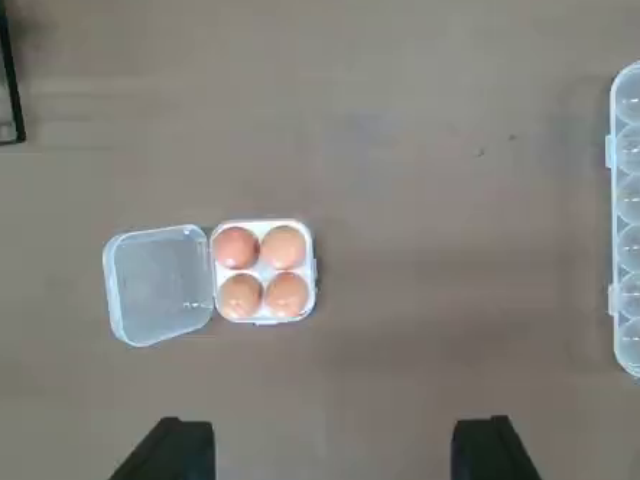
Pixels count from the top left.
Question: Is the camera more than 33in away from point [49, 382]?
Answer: no

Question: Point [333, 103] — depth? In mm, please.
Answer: 564mm

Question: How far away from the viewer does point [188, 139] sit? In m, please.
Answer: 0.589m

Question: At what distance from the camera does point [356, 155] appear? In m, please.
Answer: 0.567m

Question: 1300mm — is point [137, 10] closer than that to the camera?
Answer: yes

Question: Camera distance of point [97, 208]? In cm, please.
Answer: 61.1cm

